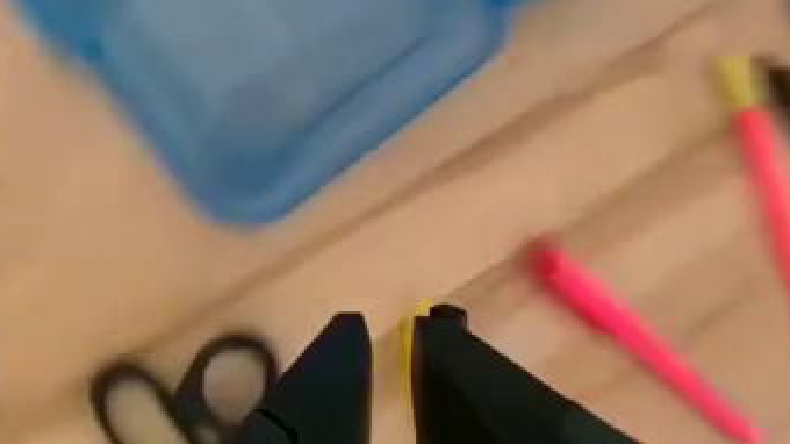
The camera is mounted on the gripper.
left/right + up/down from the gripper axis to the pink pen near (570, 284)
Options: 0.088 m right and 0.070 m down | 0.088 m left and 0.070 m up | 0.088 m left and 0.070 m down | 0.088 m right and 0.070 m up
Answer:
0.088 m right and 0.070 m down
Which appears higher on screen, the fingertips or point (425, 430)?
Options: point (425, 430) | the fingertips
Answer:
the fingertips
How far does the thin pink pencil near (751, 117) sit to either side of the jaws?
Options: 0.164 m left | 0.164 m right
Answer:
0.164 m right
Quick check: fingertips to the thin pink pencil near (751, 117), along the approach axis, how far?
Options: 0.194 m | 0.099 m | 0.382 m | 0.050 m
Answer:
0.194 m
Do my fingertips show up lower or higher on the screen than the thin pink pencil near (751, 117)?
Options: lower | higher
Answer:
lower
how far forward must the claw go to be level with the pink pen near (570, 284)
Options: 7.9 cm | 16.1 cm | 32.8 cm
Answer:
16.1 cm
